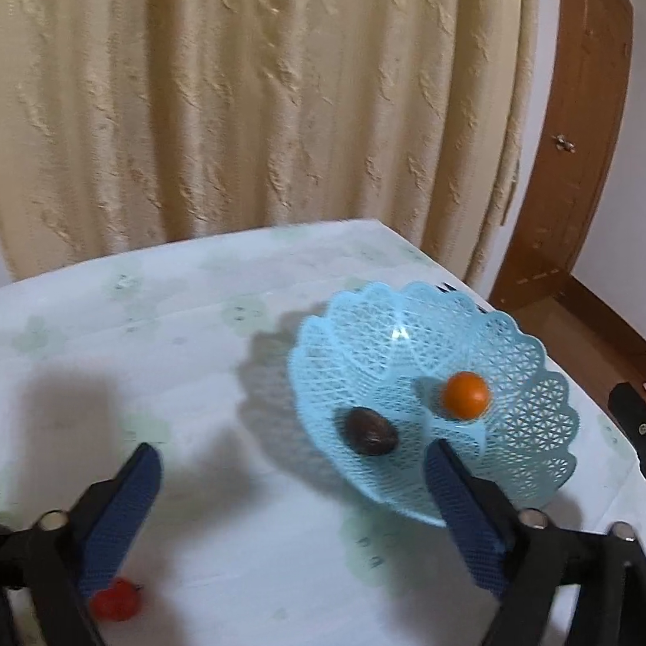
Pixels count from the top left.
To pick up the dark brown fruit at x=370, y=433, how wide is it across in centimetres? No need to be exact. Answer: About 3 centimetres.
which of the light blue basket at x=383, y=348 and the dark brown fruit at x=370, y=433 does the camera see from farther away Answer: It's the light blue basket.
